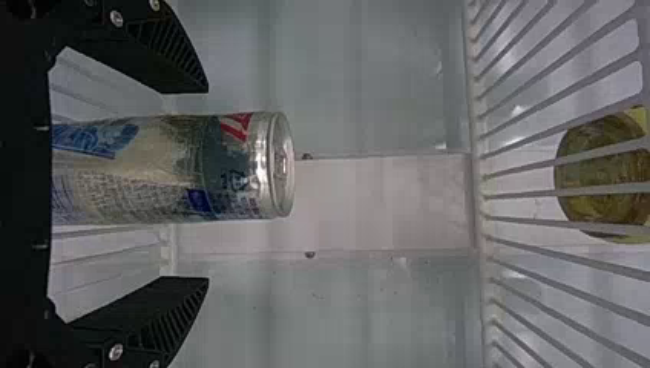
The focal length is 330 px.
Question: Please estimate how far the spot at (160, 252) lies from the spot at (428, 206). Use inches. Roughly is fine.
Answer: ~10 inches

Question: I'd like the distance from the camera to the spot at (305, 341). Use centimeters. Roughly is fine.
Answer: Its depth is about 30 centimeters.

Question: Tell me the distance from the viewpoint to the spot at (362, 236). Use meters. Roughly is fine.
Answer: The depth is 0.30 meters.

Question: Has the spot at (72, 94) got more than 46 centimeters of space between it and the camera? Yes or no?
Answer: No

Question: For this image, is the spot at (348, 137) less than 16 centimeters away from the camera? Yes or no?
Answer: No

